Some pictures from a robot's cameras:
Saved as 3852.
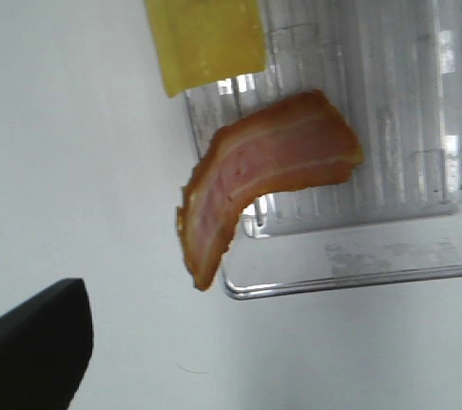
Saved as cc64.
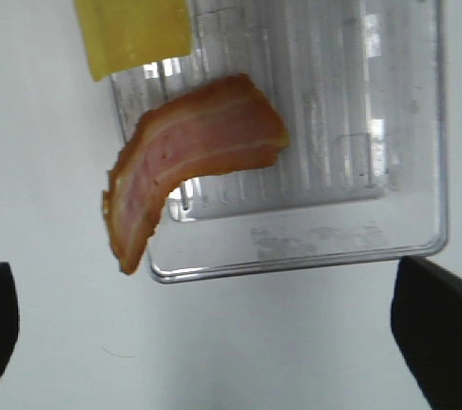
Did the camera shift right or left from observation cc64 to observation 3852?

Left.

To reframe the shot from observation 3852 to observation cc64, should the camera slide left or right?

Right.

